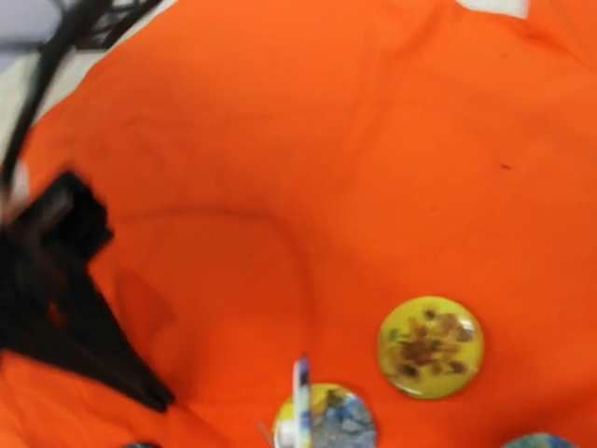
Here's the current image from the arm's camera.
The distance between the camera and the spot at (247,286) comes out to 0.243 m.
From where the picture was taken, the spot at (307,322) is about 0.220 m away.
Given the spot at (583,402) and the spot at (436,301), the farther one from the lens is the spot at (436,301).
The distance between the camera and the spot at (201,344) comes out to 0.231 m.
From the lens, the spot at (545,147) is about 0.233 m away.
The camera sees the spot at (272,371) at a depth of 0.208 m.
